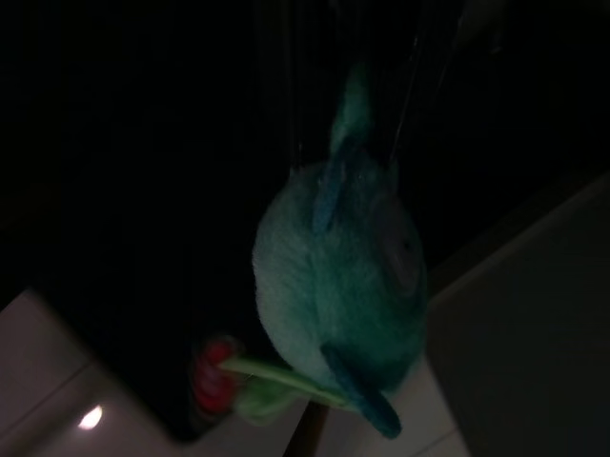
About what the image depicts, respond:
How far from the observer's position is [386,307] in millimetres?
72

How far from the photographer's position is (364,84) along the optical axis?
0.219 ft

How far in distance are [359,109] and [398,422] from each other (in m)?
0.06

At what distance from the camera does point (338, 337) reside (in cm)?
7.3

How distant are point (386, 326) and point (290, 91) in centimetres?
4.7

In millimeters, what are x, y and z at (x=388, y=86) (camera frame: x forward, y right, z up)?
(67, 15, 27)

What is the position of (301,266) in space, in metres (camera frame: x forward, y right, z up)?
(0.075, 0.000, -0.006)

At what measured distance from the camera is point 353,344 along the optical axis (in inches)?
2.86

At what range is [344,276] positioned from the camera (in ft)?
0.23

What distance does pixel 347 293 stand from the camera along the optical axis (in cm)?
7.0

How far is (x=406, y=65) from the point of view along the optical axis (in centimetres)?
6.6

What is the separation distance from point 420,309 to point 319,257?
0.087 feet

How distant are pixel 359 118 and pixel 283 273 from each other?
34 millimetres

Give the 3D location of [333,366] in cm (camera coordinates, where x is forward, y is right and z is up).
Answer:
(7.4, 0.6, -2.6)

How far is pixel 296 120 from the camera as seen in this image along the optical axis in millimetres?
71

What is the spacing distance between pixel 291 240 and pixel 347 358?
0.085ft

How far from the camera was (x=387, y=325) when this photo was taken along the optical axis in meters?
0.07

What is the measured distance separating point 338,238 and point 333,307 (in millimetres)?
13
